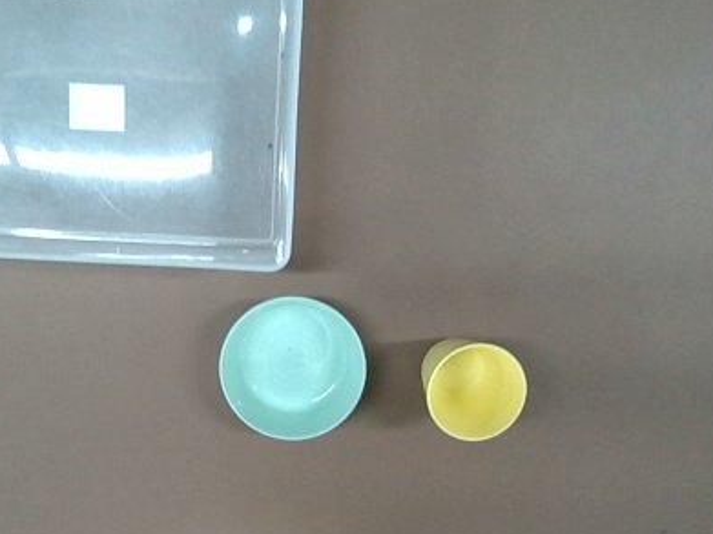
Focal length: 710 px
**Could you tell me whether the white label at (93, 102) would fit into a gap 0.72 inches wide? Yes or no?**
no

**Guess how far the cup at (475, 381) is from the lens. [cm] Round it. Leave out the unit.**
57

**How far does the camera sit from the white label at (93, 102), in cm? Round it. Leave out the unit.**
57

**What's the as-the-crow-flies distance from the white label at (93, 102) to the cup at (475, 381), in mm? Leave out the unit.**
385

